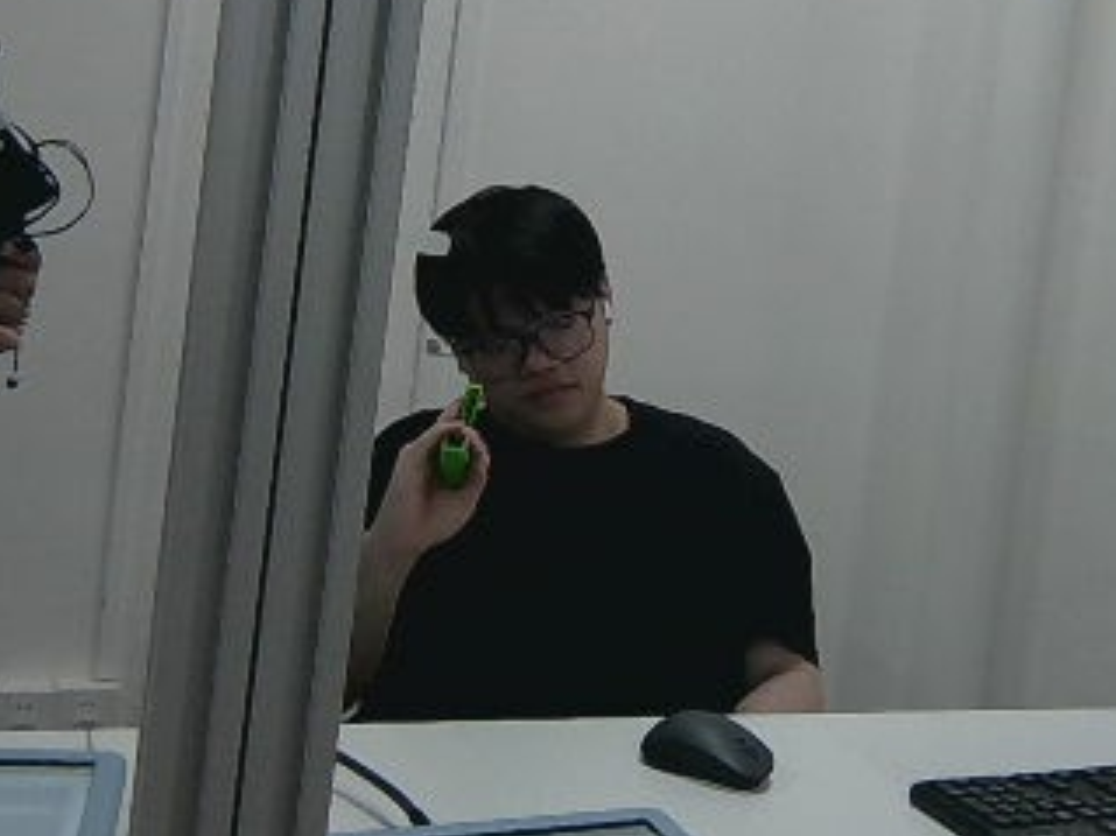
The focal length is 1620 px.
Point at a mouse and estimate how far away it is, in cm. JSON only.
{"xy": [704, 746], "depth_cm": 125.3}
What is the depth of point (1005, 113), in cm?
262.4
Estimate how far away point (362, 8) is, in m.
0.528
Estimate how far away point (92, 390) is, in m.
2.366
